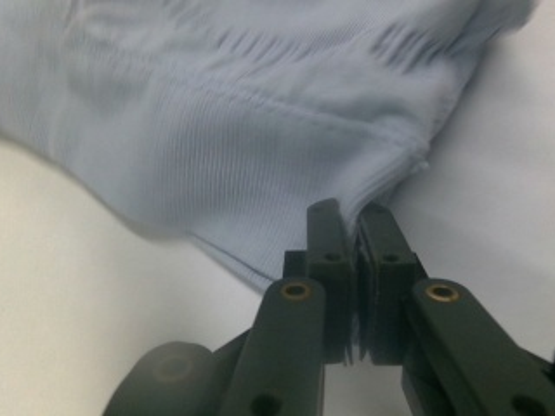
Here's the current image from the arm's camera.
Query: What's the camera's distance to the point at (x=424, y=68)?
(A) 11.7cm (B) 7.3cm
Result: (A) 11.7cm
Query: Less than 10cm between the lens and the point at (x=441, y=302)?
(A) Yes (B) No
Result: (A) Yes
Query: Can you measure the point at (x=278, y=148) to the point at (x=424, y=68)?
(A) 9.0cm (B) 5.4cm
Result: (B) 5.4cm
